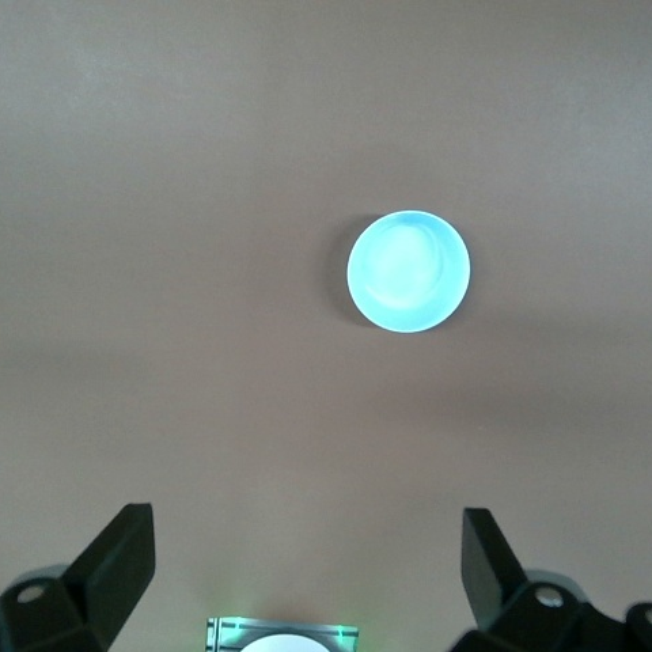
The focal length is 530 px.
Q: The gripper needs to line up with the blue bowl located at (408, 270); what side-to-side move does that take? Answer in a sentence.
A: To be in line with the blue bowl, the fingertips should slide 7.9 centimetres right.
Q: How far in the gripper's pointing direction does the blue bowl lie beyond the fingertips? Answer in a sentence.
A: The fingertips would come level with the blue bowl after a forward move of 39.9 centimetres.
Q: Gripper-frame vertical error to the blue bowl? Answer in a sentence.
A: Looking through the wrist camera, the vertical separation between the gripper's forward line and the blue bowl is 7.4 centimetres up.
